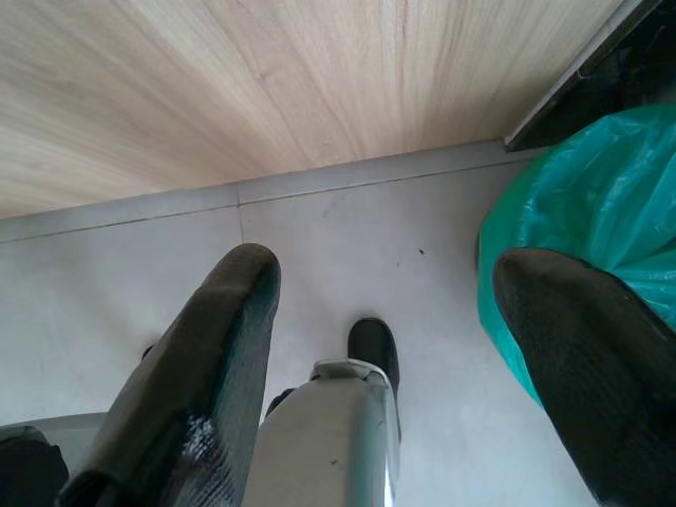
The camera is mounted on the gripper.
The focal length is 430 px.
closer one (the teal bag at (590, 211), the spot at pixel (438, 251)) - The teal bag at (590, 211).
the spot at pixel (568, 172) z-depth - 404 millimetres.
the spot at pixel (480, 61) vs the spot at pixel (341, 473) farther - The spot at pixel (480, 61).
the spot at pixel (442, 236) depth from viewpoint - 632 millimetres.
